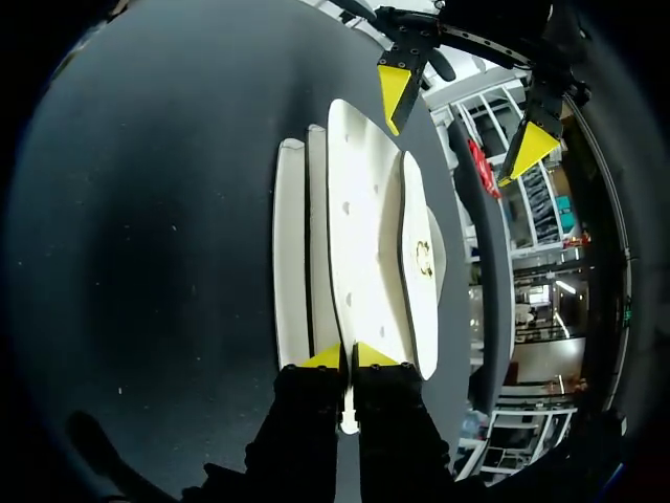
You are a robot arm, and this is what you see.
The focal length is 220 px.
the spot at (286, 218) depth - 6 inches
the spot at (269, 276) to the spot at (364, 363) depth separation - 2 inches
sensor-to-spot at (370, 306) distance - 5 inches
the spot at (369, 84) minus the spot at (282, 106) depth - 5 inches
camera depth of the spot at (527, 340) - 132 inches
point-to-point distance the spot at (282, 106)–the spot at (527, 340) - 212 inches
